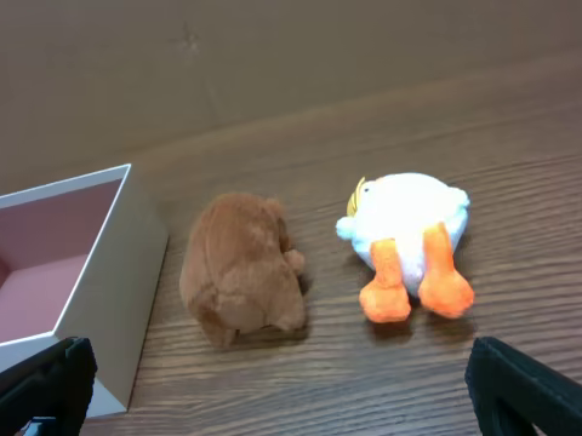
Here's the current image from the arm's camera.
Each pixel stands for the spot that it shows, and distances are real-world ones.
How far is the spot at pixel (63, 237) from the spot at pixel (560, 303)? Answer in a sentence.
Going straight from the spot at pixel (63, 237) to the spot at pixel (560, 303) covers 0.438 metres.
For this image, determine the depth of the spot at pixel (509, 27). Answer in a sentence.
The camera depth at the spot at pixel (509, 27) is 0.553 metres.
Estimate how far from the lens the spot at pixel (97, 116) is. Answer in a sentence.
The range from the camera to the spot at pixel (97, 116) is 0.595 metres.
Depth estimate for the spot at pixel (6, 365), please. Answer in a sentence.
Along the camera's viewing axis, the spot at pixel (6, 365) is 0.223 metres out.
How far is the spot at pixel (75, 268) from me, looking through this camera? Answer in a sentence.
The distance from the camera to the spot at pixel (75, 268) is 0.400 metres.
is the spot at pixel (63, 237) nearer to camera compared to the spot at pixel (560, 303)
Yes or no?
no
